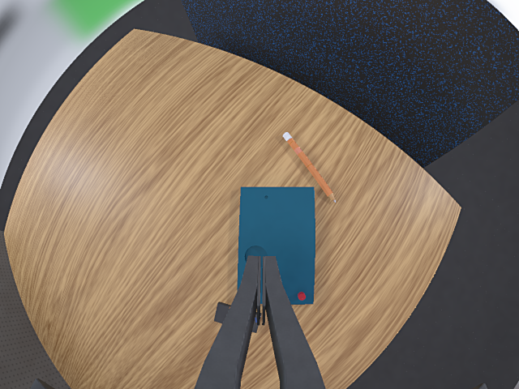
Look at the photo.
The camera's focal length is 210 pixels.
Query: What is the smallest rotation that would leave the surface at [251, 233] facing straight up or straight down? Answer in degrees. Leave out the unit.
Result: 0
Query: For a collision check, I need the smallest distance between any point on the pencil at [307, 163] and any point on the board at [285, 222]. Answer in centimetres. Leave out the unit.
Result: 1.0
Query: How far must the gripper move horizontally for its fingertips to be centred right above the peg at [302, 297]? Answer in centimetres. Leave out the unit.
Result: 7.3
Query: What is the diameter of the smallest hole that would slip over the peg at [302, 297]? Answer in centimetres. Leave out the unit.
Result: 1.0
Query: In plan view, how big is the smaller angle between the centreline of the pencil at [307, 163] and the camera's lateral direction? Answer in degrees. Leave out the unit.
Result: 58
